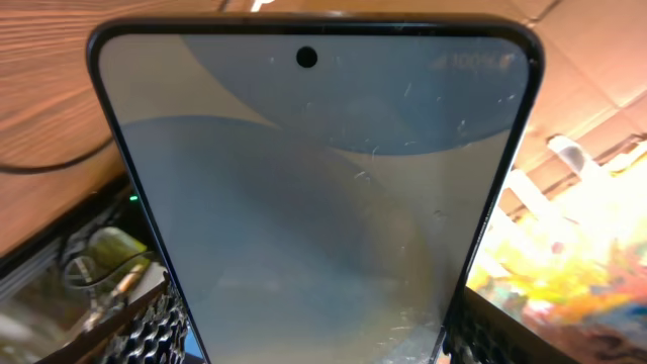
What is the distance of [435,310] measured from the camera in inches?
3.37

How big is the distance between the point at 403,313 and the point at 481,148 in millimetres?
49

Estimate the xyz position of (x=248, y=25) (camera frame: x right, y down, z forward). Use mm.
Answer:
(-12, -25, 53)

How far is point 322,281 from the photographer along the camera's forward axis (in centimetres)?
8.2

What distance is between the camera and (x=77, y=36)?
0.739 feet

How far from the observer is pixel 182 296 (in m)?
0.084

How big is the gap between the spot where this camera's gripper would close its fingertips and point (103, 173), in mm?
421

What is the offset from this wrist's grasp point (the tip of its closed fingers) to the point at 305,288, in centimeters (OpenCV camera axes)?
(-0.4, -0.7, -1.2)

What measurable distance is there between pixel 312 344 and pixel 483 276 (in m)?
1.355

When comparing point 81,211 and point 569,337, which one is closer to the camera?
point 81,211

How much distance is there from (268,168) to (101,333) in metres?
0.045

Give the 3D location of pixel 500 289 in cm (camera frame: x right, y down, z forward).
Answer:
(69.9, 42.4, 129.2)

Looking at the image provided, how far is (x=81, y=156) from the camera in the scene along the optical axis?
1.105 feet

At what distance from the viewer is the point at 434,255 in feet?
0.250

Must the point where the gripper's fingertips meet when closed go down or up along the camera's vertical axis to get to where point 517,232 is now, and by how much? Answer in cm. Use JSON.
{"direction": "down", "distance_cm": 13.3}

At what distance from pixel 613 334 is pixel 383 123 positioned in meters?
1.862

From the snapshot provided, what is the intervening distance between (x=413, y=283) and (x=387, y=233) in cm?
1.8

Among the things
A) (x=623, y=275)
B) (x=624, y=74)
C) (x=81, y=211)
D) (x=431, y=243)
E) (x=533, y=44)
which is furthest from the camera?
(x=623, y=275)

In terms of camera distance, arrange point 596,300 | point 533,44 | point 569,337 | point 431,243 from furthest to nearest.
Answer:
point 569,337, point 596,300, point 431,243, point 533,44

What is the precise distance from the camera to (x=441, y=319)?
8.7 centimetres

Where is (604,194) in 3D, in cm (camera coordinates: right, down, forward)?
(83.4, 3.6, 96.9)

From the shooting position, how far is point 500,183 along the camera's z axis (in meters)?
0.066

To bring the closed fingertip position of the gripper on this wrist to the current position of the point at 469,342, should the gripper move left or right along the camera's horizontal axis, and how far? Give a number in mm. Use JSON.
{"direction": "right", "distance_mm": 37}

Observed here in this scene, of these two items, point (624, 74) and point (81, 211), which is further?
point (624, 74)

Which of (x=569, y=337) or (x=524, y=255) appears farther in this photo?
(x=569, y=337)

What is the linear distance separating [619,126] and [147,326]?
113.3cm

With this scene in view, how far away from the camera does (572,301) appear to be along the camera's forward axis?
1.272 metres
